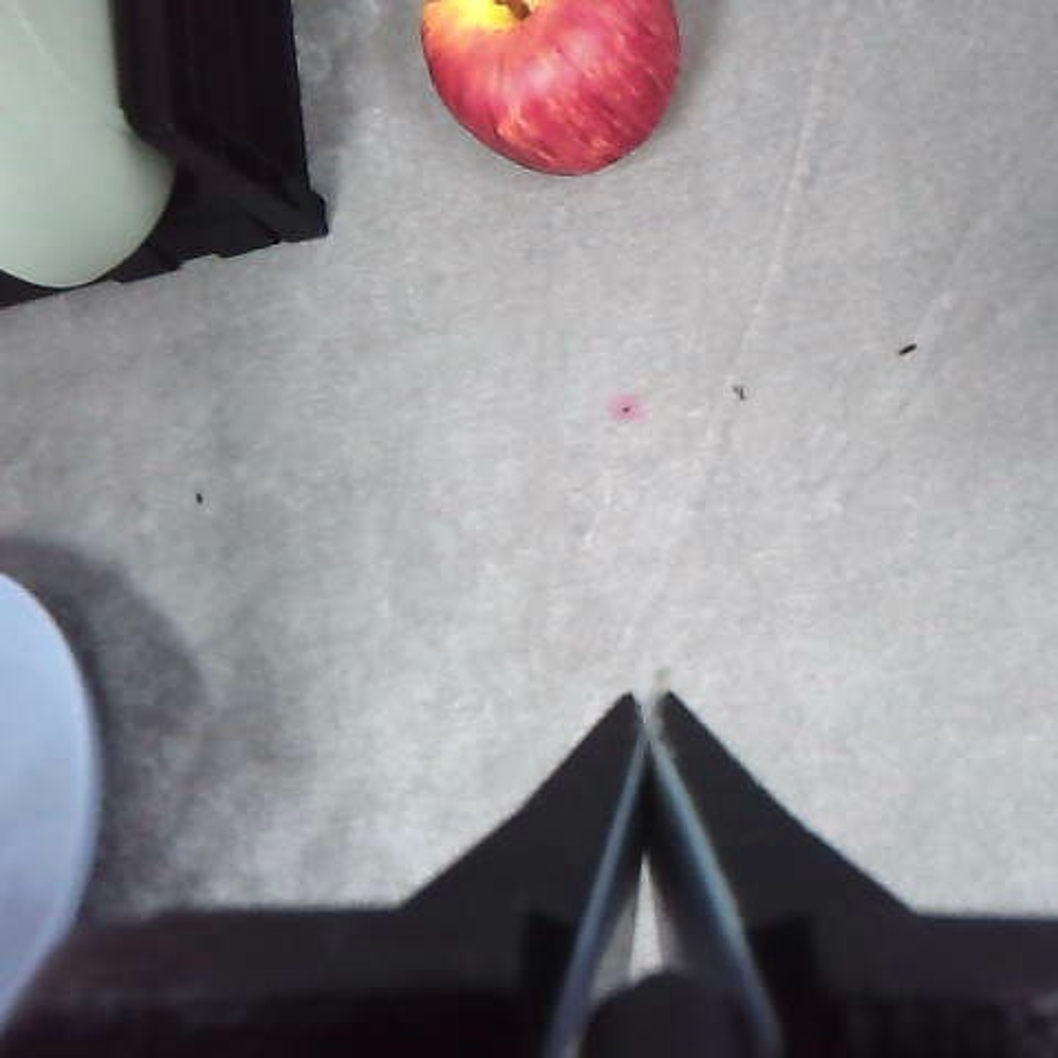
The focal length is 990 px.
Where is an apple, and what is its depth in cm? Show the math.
Position in the image: (563, 82)
Opposite edges: (435, 87), (673, 87)
Span in the image = 673 - 435 = 238 px
Physical span ≈ 6.9 cm
Depth = focal length * physical span / span in the image = 990 * 6.9 / 238 = 28.7 cm
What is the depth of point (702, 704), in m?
0.307
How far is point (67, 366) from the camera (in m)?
0.373
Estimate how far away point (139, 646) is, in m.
0.355
